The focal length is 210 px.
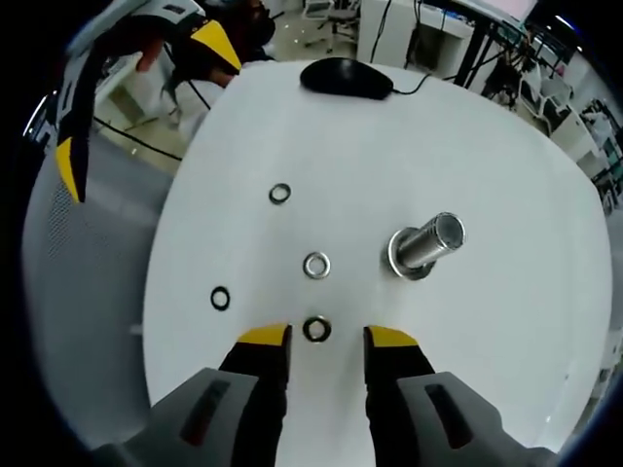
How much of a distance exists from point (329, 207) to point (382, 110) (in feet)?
0.447

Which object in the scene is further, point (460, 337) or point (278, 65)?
point (278, 65)

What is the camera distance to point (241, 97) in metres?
0.211

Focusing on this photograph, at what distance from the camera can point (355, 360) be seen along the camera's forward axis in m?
0.124

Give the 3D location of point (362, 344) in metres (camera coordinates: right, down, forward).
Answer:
(0.030, 0.074, 0.128)

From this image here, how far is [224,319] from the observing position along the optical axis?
0.447 ft

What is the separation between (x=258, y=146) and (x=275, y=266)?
4.64 inches

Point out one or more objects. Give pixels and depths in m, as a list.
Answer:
- bolt [423, 246]: 0.094 m

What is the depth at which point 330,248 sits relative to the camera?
14.8 cm

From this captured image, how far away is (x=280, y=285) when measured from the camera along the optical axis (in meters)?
0.142

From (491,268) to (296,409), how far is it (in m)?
0.199

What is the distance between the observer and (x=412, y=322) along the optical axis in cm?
13.0

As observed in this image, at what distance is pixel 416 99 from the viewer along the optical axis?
0.196 m

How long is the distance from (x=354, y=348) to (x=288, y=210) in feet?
0.373

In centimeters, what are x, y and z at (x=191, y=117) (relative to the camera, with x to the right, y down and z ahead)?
(-52.4, -49.3, 61.8)

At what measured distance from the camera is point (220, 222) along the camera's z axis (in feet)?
0.524

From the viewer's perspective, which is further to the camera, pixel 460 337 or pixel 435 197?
pixel 435 197
